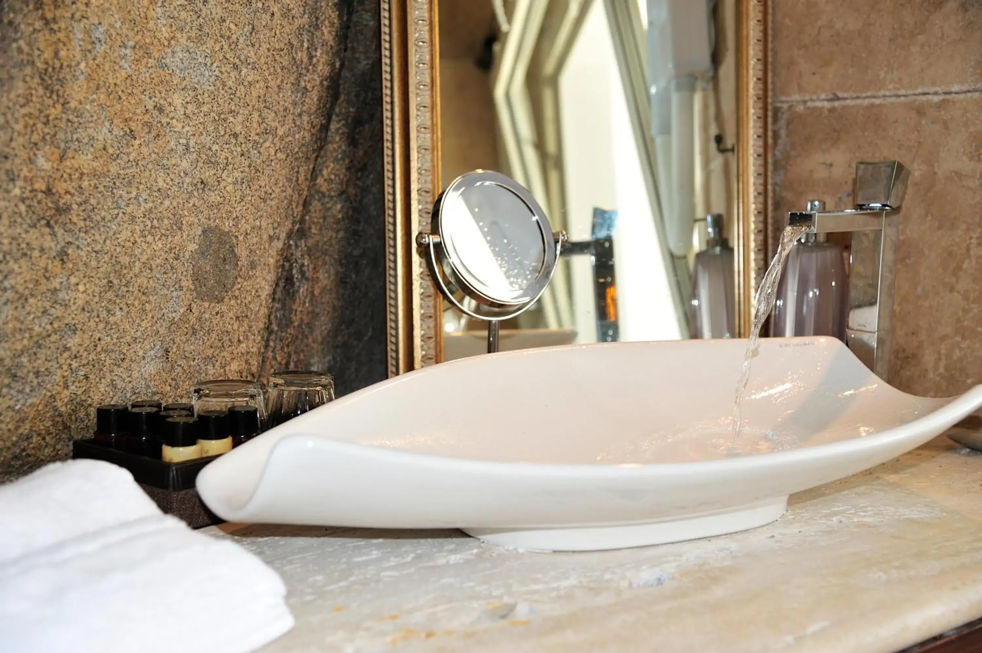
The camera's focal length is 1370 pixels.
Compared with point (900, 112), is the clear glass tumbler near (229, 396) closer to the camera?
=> yes
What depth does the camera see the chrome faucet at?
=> ~1.62 m
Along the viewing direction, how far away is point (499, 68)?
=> ~1.61 m
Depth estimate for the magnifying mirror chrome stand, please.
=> ~1.56 m
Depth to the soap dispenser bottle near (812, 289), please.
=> ~1.68 m
